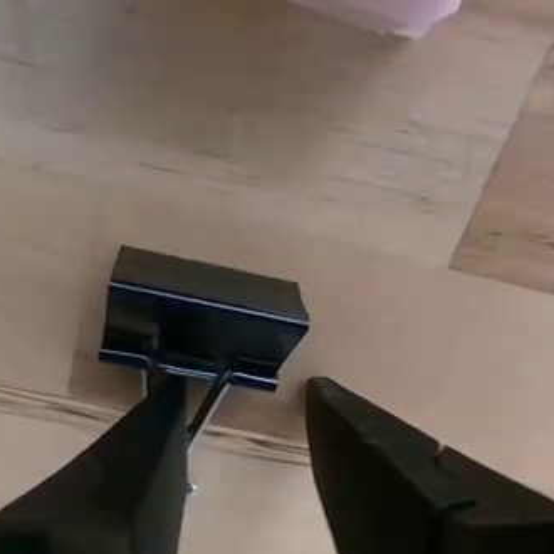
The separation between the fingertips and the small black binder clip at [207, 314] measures 0.025 m.
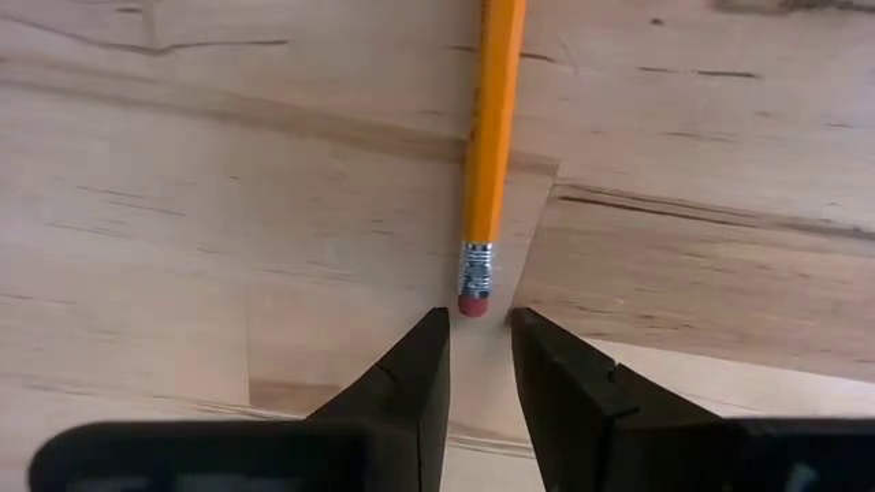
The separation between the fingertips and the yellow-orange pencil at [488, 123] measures 0.050 m.
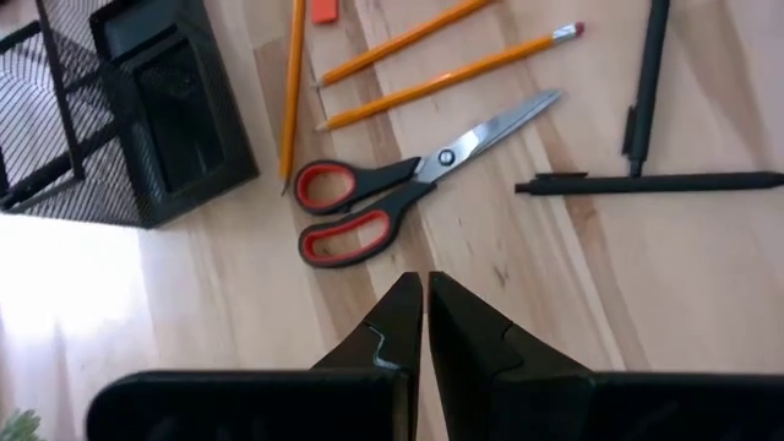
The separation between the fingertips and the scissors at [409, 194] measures 0.152 m.
